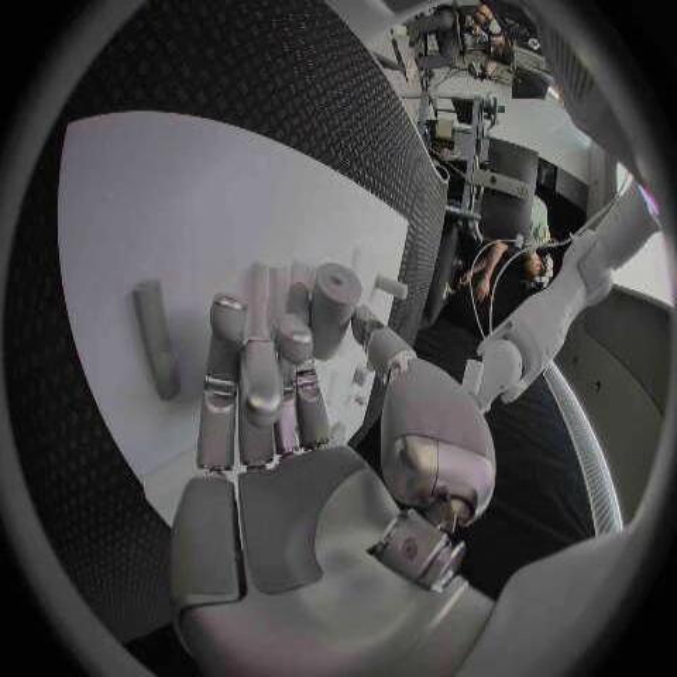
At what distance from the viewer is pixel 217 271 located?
9.7cm

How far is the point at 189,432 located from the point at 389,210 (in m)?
0.29

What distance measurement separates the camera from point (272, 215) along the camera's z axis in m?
0.11

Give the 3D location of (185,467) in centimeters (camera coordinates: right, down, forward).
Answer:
(-11.8, 8.4, 11.0)

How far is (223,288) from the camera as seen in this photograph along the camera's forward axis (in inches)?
4.06

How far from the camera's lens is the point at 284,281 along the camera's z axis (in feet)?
0.45

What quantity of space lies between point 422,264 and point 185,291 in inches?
19.86

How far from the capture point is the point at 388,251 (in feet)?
0.86

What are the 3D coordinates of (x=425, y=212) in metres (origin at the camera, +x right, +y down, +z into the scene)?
(0.203, -0.221, 0.355)

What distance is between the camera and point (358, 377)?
0.28m

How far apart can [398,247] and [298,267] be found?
0.21 metres

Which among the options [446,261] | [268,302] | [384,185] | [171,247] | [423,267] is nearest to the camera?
[171,247]

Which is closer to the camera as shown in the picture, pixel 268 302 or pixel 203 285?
pixel 203 285

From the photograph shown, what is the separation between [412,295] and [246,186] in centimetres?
44.1

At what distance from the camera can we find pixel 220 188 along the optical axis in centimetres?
8.1

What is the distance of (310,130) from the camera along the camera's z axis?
0.11m

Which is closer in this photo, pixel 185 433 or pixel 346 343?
pixel 185 433

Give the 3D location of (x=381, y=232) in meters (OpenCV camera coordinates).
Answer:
(0.063, -0.110, 0.227)

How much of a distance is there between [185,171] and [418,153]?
348 millimetres

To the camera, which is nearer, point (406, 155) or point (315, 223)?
point (315, 223)

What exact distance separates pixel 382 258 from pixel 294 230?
16.1 cm

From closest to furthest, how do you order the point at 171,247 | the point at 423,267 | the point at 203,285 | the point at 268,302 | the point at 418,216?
the point at 171,247 → the point at 203,285 → the point at 268,302 → the point at 418,216 → the point at 423,267

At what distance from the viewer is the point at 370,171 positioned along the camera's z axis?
17.6 cm
